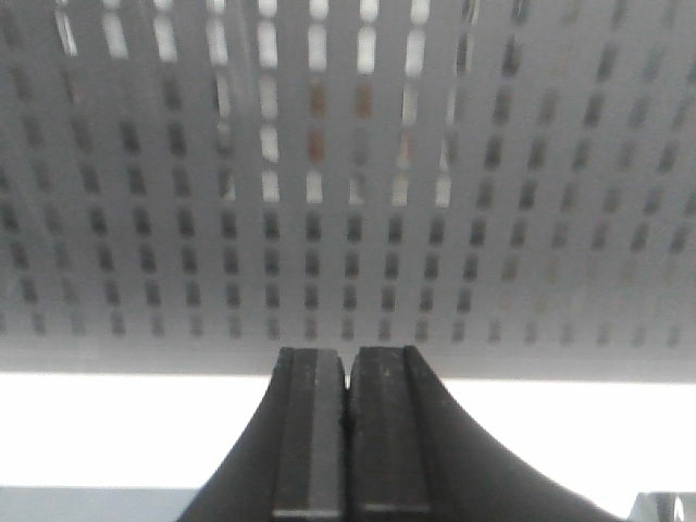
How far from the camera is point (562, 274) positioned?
228 millimetres

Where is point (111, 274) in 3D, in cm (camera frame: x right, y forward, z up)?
(-9.6, 21.9, -1.2)

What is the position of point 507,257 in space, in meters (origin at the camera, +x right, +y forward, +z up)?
(0.065, 0.223, -0.005)

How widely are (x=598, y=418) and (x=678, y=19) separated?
0.565 ft

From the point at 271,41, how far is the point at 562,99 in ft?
0.343

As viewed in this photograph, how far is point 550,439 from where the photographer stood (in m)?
0.250

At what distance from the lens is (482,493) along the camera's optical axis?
0.209ft

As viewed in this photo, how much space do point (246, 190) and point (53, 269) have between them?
85mm

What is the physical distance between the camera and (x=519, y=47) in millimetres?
185

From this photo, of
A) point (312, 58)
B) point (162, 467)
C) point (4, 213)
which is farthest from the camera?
point (162, 467)

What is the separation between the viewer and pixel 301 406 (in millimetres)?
89

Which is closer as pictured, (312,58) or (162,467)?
(312,58)

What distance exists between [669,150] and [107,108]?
0.205 meters

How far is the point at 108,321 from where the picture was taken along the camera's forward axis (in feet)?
0.754

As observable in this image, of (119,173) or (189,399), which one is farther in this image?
(189,399)

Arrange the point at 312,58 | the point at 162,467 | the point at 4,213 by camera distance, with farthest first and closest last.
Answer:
the point at 162,467 → the point at 4,213 → the point at 312,58

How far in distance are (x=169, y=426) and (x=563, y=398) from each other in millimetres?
180

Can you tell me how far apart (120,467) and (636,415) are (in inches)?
9.21

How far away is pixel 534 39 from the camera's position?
184 millimetres

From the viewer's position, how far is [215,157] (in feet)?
0.649

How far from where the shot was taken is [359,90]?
0.189 metres

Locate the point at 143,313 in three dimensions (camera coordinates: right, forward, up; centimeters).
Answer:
(-8.7, 22.9, -2.9)

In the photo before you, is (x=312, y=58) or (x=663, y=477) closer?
(x=312, y=58)
